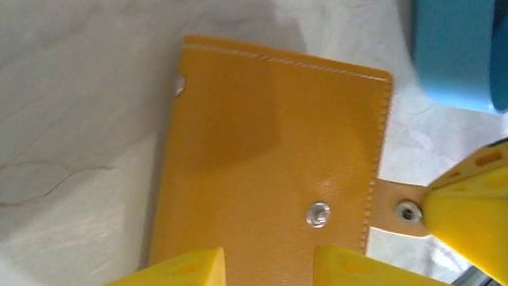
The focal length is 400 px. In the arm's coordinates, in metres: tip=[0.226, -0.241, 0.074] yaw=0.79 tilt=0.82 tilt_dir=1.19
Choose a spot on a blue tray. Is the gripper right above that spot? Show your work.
Blue tray: pixel (470, 68)
Going straight down, the gripper lands at: (171, 215)
Error right in the picture ~ 0.159 m
Error up in the picture ~ 0.040 m
Picture right, in the arm's axes = (cos(yaw), sin(yaw)) = (cos(0.79), sin(0.79)) = (0.704, 0.710)
Picture up, in the arm's axes = (-sin(yaw), cos(yaw)) = (-0.710, 0.704)
Move = error right * picture right + error up * picture up = 0.159 * (0.704, 0.710) + 0.040 * (-0.710, 0.704) = (0.084, 0.141) m
Goal = tip + move = (0.226, -0.241) + (0.084, 0.141) = (0.310, -0.100) m
Distance to move = sqrt(0.084**2 + 0.141**2) = 0.164 m
Lined up (within 0.02 m)? 0.164 >= 0.02, so no
